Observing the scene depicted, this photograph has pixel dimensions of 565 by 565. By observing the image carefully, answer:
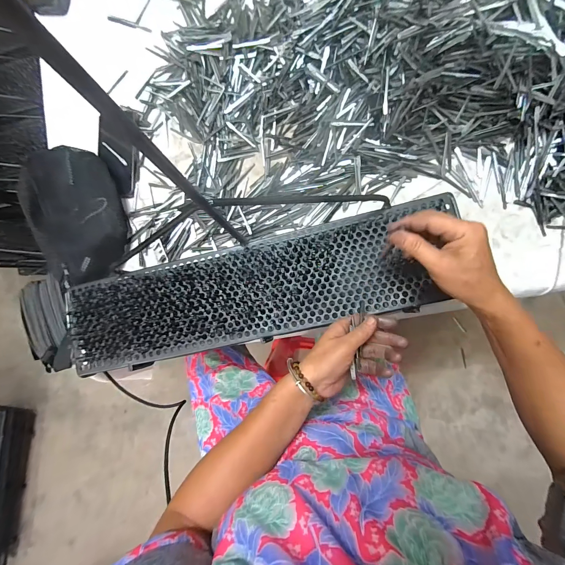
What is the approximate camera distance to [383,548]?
0.23m

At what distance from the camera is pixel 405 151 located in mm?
466

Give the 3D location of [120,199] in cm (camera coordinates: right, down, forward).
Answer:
(-30.3, -15.6, 53.0)

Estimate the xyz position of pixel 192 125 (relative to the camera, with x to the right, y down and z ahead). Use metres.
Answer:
(-0.173, -0.301, 0.543)

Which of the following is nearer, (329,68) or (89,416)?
(329,68)

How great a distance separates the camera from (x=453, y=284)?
0.30m

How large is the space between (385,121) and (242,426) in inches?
19.34

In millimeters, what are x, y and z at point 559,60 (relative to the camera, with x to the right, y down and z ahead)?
(390, -313, 399)

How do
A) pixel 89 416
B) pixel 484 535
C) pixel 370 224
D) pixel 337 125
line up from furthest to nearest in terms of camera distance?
1. pixel 89 416
2. pixel 337 125
3. pixel 370 224
4. pixel 484 535

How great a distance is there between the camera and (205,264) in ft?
1.42

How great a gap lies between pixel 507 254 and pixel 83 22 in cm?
94.9

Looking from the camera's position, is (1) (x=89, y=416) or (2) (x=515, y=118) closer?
(2) (x=515, y=118)

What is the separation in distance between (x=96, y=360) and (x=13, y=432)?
41.08 inches

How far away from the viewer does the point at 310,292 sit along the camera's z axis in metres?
0.41

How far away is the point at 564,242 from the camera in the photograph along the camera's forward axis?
435 millimetres

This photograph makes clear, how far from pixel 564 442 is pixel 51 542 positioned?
5.722 ft

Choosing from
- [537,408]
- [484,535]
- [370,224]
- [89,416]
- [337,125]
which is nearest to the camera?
[484,535]

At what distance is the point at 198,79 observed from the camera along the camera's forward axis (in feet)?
1.78

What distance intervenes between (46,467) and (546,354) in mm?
1605

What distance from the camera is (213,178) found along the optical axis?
0.52 metres

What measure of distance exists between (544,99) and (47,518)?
6.374ft

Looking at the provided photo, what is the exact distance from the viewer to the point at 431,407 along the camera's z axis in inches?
40.07

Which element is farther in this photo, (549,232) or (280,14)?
(280,14)
